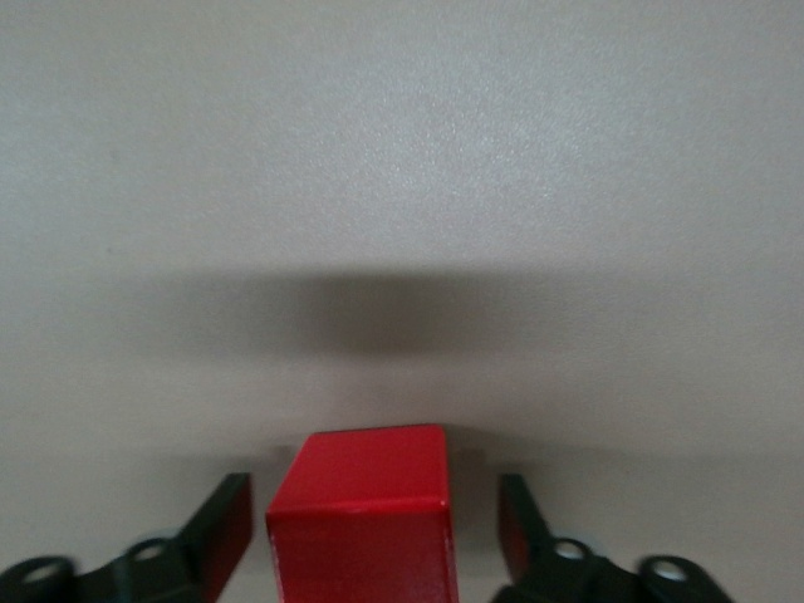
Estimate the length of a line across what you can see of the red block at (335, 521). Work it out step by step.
Real span: about 4.9 cm
Edge pixels: (268, 527), (450, 513)
Apparent span = sqrt((450 - 268)^2 + (527 - 513)^2) = 183 px
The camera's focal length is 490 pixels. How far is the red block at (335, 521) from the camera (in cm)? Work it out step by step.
Distance from the camera = focal length * real span / apparent span = 490 * 4.9 / 183 = 13.1 cm
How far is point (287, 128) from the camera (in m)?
0.156
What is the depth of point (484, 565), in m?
0.180
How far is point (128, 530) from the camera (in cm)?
18.2
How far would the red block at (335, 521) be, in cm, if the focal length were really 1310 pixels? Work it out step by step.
Distance from the camera = focal length * real span / apparent span = 1310 * 4.9 / 183 = 35.1 cm
